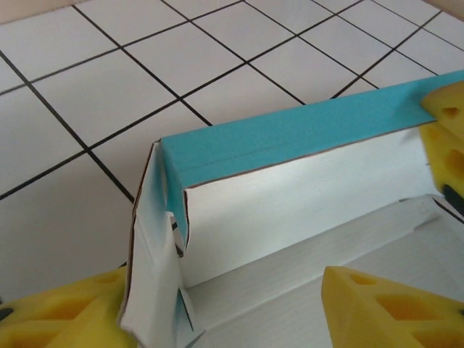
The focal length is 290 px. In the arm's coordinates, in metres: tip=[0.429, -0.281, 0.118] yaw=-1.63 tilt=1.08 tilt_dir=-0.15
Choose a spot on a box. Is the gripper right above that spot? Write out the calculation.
Box: pixel (210, 275)
Going straight down, the gripper lands at: (207, 325)
Error right in the picture ≈ 0.000 m
Error up in the picture ≈ 0.029 m
Picture right, in the arm's axes = (cos(yaw), sin(yaw)) = (cos(-1.63), sin(-1.63)) = (-0.059, -0.998)
Picture up, in the arm's axes = (-sin(yaw), cos(yaw)) = (0.998, -0.059)
Move = error right * picture right + error up * picture up = 0.000 * (-0.059, -0.998) + 0.029 * (0.998, -0.059) = (0.029, -0.002) m
Goal = tip + move = (0.429, -0.281) + (0.029, -0.002) = (0.458, -0.283) m
Distance to move = sqrt(0.029^2 + (-0.002)^2) = 0.029 m
Lined up (within 0.02 m)? 0.029 >= 0.02, so no
